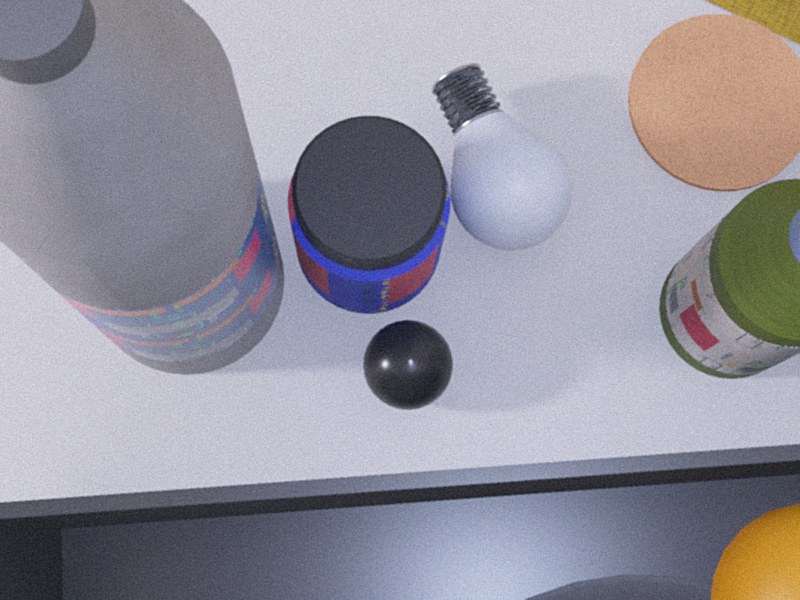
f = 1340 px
(1) width of the ball at (408,364)?
Solution: 39 millimetres
(2) Figure out whether the jar at (368,213) or the coaster at (717,102) is nearer the camera.
Solution: The jar
(3) what depth is the bulb at (500,167) at
Solution: 576 millimetres
